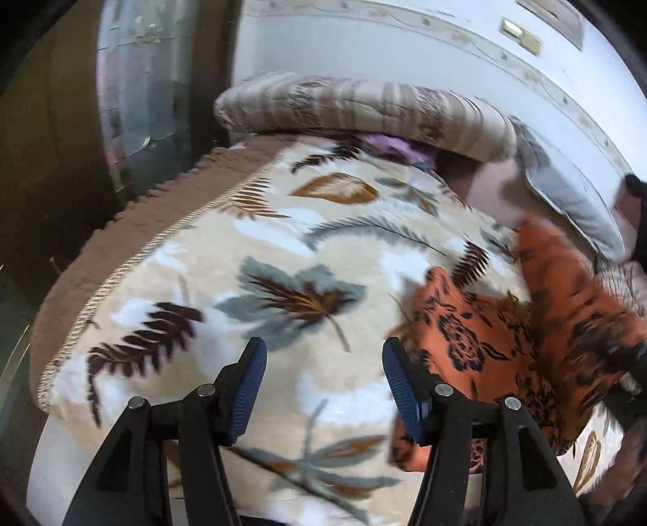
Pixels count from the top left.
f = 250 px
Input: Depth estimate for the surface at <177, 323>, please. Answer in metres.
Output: About 0.213 meters.
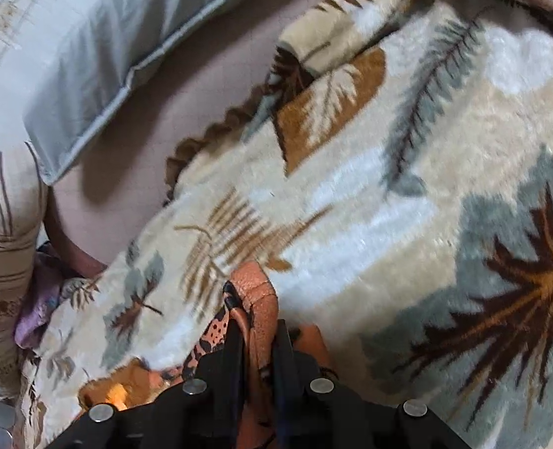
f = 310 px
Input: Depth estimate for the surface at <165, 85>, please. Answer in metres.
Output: About 0.346 meters.
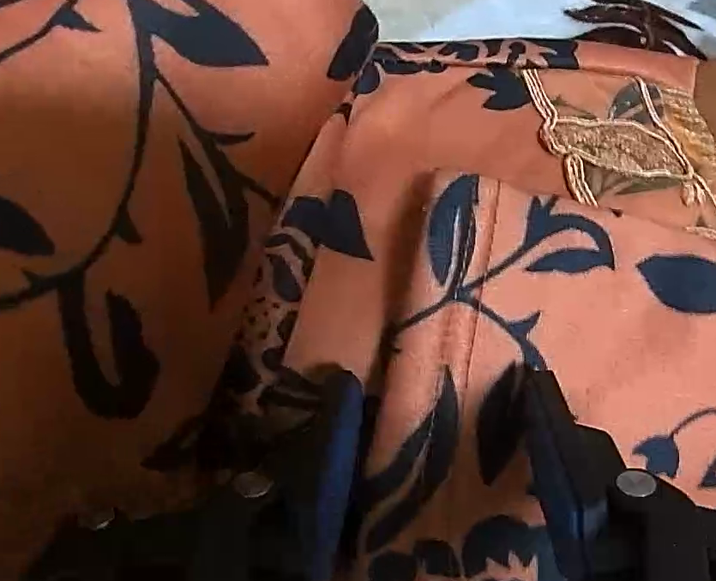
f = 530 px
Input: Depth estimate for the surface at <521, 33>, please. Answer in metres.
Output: About 0.169 meters.
